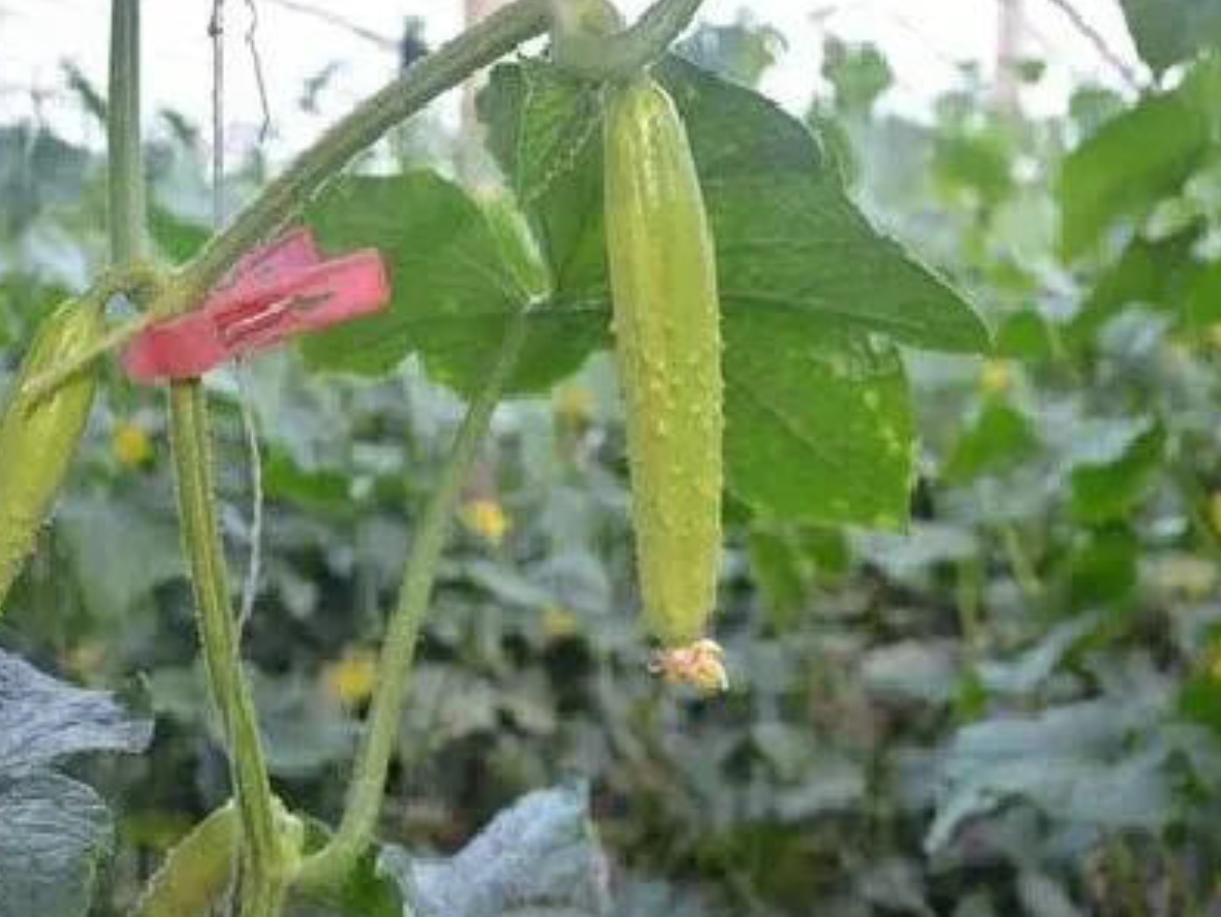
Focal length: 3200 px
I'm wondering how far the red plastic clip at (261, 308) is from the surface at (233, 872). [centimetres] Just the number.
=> 12.4
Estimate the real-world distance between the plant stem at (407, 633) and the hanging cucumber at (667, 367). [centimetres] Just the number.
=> 11.3
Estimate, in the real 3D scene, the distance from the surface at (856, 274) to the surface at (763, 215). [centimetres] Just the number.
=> 2.4
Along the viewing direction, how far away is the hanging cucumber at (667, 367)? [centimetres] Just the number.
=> 57.0
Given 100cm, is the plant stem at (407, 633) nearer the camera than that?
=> Yes
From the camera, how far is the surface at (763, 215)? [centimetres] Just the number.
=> 69.4
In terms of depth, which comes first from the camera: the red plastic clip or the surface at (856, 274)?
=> red plastic clip
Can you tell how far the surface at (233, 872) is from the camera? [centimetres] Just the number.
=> 63.4
